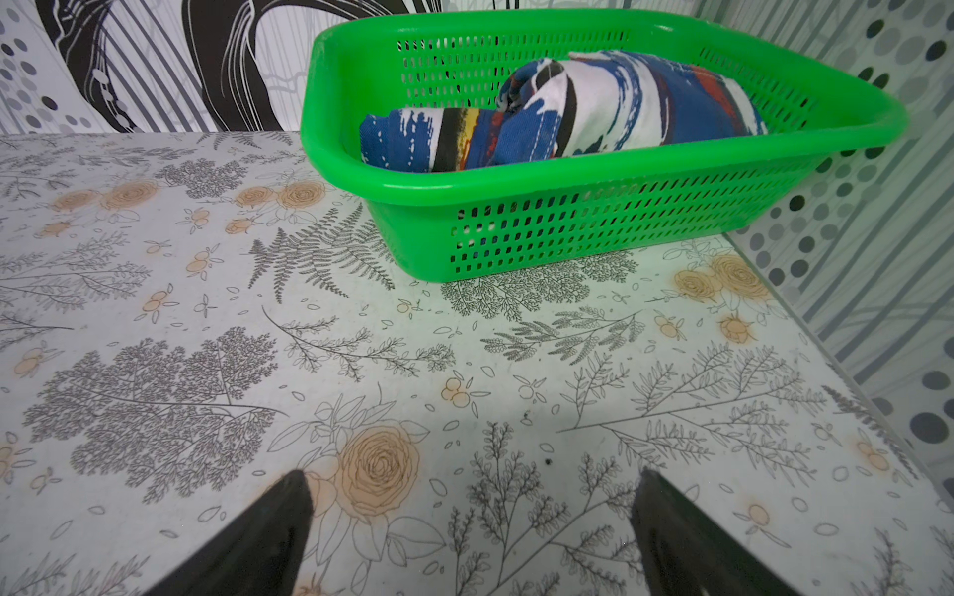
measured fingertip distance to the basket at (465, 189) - 4in
